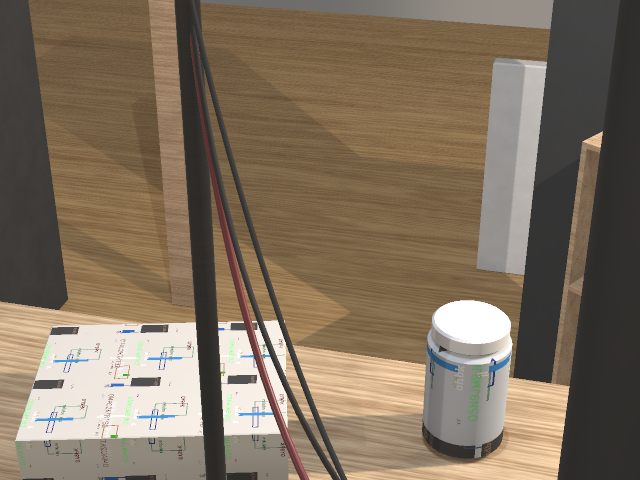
What's the camera's distance to the jar at (466,379)?
A: 176.7 cm
B: 85.6 cm
B
Is the spot at pixel (535,323) nearer the camera than the box at (148,405), or is it the reverse?
A: the spot at pixel (535,323)
B: the box at (148,405)
B
Depth to the spot at pixel (374,63), please.
A: 456.7 cm
B: 279.8 cm
A
How far from the jar at (466,379) is the spot at pixel (294,382)?
A: 11.9 cm
B: 34.4 cm
C: 58.6 cm
D: 20.2 cm
D
Where along the depth axis is the spot at pixel (226,351), counting from the camera?
A: 177.4 cm
B: 332.6 cm
C: 623.4 cm
D: 94.7 cm
D
i need the depth for the spot at pixel (294,382)
A: 212.8 cm
B: 453.4 cm
C: 99.8 cm
C
